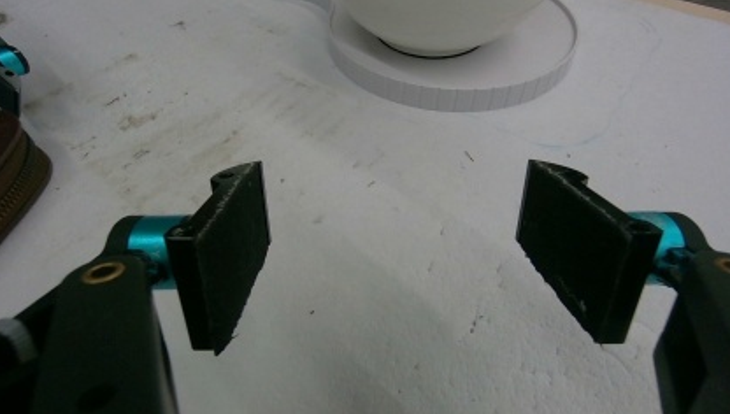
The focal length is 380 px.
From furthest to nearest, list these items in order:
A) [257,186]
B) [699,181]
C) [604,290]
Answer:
[699,181]
[257,186]
[604,290]

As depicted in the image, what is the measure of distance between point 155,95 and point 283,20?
11.6cm

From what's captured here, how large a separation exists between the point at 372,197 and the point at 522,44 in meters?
0.148

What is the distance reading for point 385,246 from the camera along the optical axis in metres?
0.165

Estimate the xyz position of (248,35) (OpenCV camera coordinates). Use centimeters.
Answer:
(-8.6, -12.6, 28.0)

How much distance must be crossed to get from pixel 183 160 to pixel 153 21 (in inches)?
6.74

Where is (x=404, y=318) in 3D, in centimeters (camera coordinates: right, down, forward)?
(1.5, 4.2, 14.5)

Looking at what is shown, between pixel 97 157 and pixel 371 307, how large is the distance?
0.562 feet

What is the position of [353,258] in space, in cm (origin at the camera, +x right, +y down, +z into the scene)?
(-0.5, 2.2, 16.1)

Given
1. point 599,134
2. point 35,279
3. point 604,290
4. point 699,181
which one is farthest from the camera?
point 599,134

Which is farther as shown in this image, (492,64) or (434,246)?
(492,64)

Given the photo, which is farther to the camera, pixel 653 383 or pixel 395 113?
pixel 395 113

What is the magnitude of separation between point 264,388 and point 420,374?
54mm

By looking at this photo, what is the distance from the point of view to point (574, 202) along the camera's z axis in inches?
3.44

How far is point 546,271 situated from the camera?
0.097 metres

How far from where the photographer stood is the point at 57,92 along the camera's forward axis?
0.797 feet

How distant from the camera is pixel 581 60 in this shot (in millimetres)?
250

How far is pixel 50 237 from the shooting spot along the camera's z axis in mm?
172

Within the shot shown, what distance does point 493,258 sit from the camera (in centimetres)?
16.0

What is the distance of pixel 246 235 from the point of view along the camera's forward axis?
0.097 metres

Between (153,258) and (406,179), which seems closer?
(153,258)

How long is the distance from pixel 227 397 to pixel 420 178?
12.4 cm

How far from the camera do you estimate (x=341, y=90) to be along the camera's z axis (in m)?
0.235
